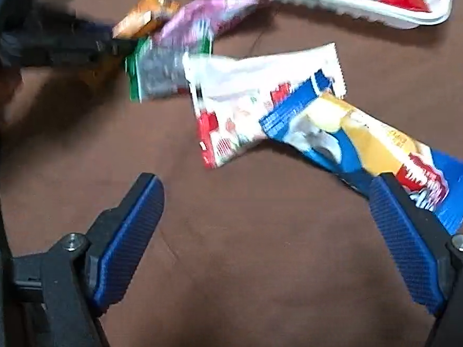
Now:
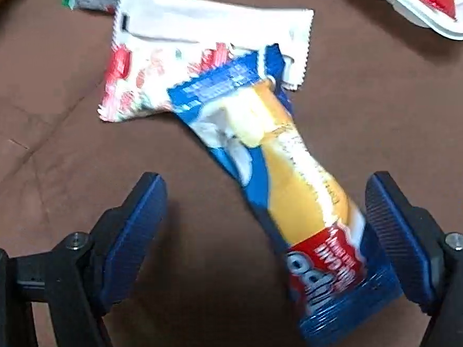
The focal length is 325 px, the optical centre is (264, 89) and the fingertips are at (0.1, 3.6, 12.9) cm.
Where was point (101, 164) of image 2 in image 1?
[216, 202]
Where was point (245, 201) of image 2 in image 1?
[341, 180]
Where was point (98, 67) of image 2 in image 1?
[188, 132]
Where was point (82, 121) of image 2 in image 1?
[189, 175]
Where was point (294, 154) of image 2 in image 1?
[365, 121]
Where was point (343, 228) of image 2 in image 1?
[417, 155]
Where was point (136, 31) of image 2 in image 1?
[212, 95]
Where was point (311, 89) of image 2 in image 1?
[354, 95]
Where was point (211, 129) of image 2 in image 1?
[300, 136]
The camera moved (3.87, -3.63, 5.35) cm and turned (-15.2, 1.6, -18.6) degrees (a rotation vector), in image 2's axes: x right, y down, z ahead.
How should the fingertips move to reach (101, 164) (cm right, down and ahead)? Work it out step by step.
Same point in image 1: (216, 202)
Lens distortion: too large to triangulate
Depth ≈ 15.3 cm
Right of the camera ≈ -8.7 cm
Down from the camera ≈ 3.9 cm
From the fingertips = (right, down, depth) - fingertips = (-8.7, 3.9, 15.3) - (0.1, 3.6, 12.9) = (-8.8, 0.3, 2.4) cm
Between the fingers? no
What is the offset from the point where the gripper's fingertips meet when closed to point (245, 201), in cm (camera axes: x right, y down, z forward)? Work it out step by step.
Same point in image 1: (341, 180)
Lens distortion: small
With the camera's turn undone = (341, 180) rotated by (15.2, -1.6, 18.6) degrees = (311, 110)
Disparity in y = 110 - 201 = -91 px
Pixels from centre = 110 - 89 = 21 px
Depth = (focal length * move down - pixels from centre * move ahead) / disparity = (325 * (-3.63) - 21 * 5.35) / (-91) = (-1179.75 - 112.35) / (-91) = -1292.1 / (-91) = 14.2 cm
Right of the camera ≈ -0.9 cm
Down from the camera ≈ 5.1 cm
From the fingertips = (right, down, depth) - fingertips = (-0.9, 5.1, 14.2) - (0.1, 3.6, 12.9) = (-1.0, 1.5, 1.3) cm
Between the fingers? maybe
